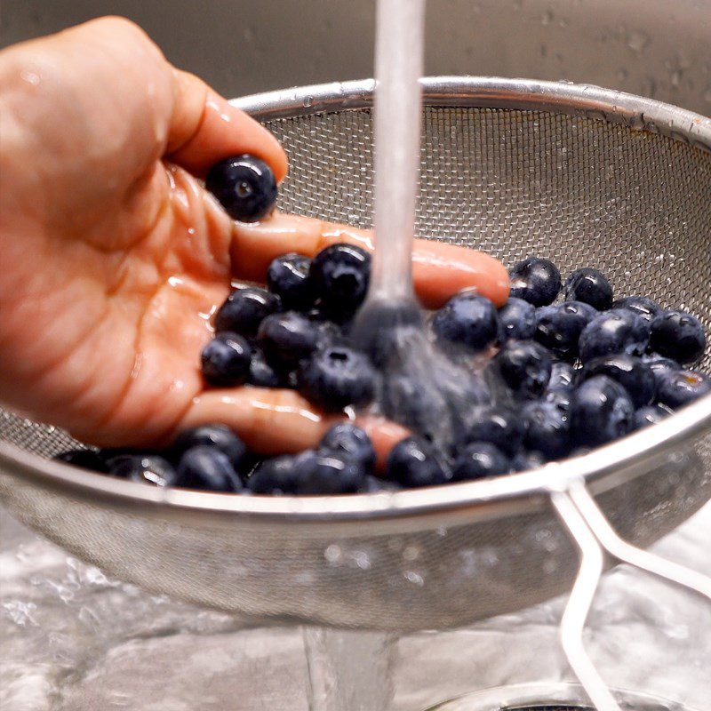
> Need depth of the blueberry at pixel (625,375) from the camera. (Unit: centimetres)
I'd say 29.9 centimetres.
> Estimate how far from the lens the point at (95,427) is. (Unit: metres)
Estimated at 0.301 metres.
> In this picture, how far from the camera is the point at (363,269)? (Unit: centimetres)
Maybe 31.6 centimetres.
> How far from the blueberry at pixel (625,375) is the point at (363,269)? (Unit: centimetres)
Looks like 6.2 centimetres.
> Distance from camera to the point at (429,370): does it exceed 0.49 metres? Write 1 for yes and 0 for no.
0
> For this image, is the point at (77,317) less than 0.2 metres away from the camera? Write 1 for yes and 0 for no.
0
